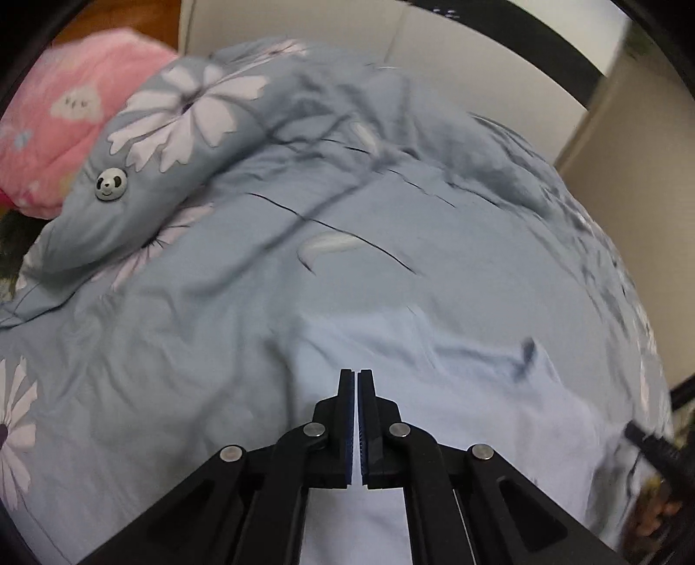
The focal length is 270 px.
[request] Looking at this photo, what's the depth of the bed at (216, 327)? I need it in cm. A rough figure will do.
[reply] 18 cm
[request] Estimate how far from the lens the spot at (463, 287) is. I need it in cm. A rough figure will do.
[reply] 29 cm
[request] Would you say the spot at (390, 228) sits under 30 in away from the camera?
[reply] yep
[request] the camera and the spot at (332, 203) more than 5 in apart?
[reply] yep
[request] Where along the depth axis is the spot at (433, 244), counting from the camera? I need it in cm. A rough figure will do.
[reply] 31 cm
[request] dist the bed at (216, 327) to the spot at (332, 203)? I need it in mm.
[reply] 186 mm
